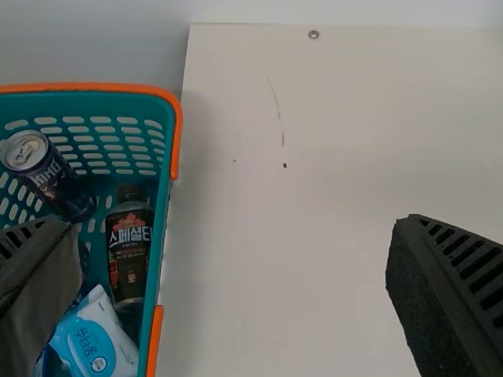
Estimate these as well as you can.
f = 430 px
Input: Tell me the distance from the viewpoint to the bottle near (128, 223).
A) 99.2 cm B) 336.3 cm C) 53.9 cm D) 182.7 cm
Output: C
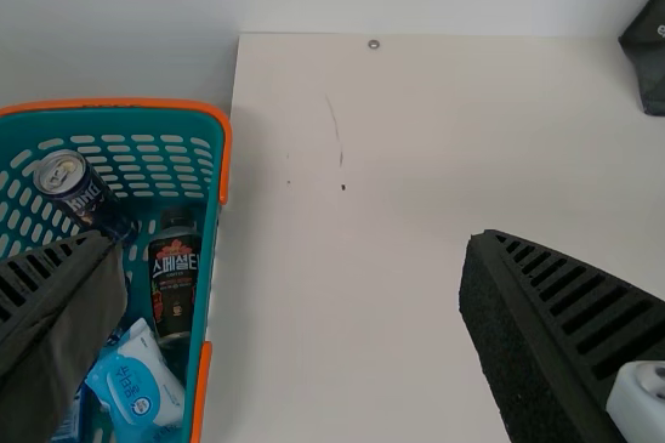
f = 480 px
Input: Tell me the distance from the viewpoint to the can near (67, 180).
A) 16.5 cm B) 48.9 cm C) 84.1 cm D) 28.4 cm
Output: B
